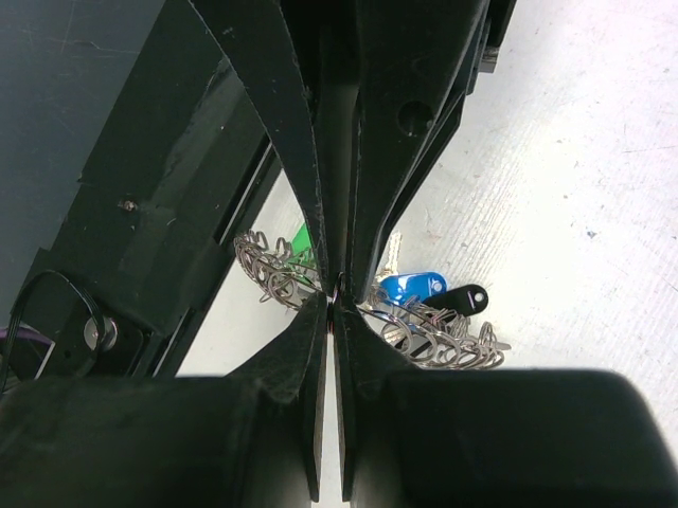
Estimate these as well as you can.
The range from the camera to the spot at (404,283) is 0.296m.
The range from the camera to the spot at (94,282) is 0.346m.
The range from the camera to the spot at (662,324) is 0.278m.
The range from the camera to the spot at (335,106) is 0.099m.
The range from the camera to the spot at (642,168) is 0.284m.
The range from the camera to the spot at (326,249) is 0.134m.
